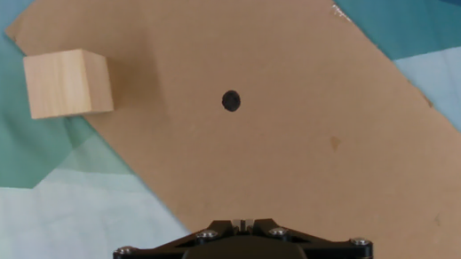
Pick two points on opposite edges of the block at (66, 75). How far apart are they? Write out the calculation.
Actual size ≈ 6.0 cm
Opposite edges: (63, 51), (72, 114)
Apparent size = √((72 - 63)² + (114 - 51)²) = 64 px
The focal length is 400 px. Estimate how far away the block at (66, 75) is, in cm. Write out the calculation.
Distance = focal length · actual size / apparent size = 400 · 6.0 / 64 = 37.5 cm
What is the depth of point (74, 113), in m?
0.380
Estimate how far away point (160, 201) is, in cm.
44.2
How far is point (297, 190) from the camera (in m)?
0.435
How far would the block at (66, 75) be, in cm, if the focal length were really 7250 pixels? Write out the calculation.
Distance = focal length · actual size / apparent size = 7250 · 6.0 / 64 = 679.7 cm
